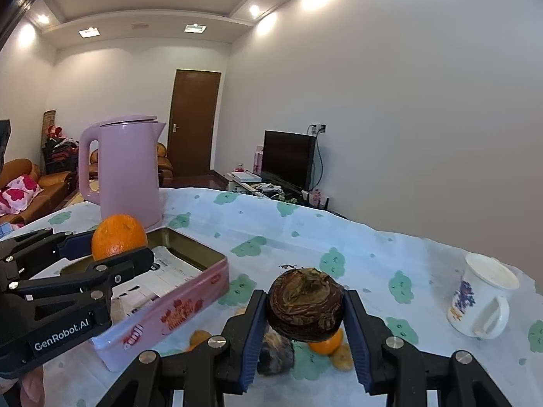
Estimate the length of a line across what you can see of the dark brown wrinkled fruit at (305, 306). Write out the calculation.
Physical span ~ 3.6 cm
Opposite edges: (298, 341), (314, 267)
Apparent span = sqrt((314 - 298)**2 + (341 - 267)**2) = 76 px
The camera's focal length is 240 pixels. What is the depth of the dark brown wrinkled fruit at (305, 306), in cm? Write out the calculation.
Distance from the camera = focal length * physical span / apparent span = 240 * 3.6 / 76 = 11.4 cm
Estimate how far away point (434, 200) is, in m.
1.162
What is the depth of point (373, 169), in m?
1.466
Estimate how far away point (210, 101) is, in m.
3.631
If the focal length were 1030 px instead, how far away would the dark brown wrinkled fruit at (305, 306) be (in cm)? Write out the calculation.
Distance from the camera = focal length * physical span / apparent span = 1030 * 3.6 / 76 = 48.8 cm
